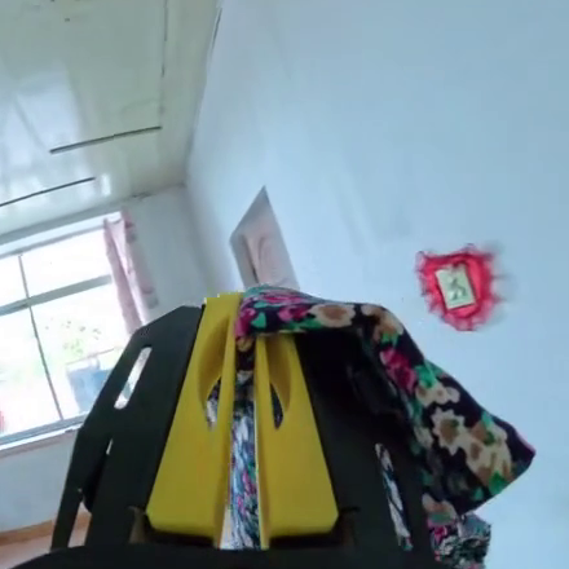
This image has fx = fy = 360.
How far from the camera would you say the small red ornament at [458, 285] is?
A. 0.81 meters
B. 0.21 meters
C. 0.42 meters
A.
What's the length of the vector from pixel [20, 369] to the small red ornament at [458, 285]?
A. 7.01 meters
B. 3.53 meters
B.
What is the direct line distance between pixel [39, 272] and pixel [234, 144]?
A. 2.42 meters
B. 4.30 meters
A.
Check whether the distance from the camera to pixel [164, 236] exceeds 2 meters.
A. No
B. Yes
B.
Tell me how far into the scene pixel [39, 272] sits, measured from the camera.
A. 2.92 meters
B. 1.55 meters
A.
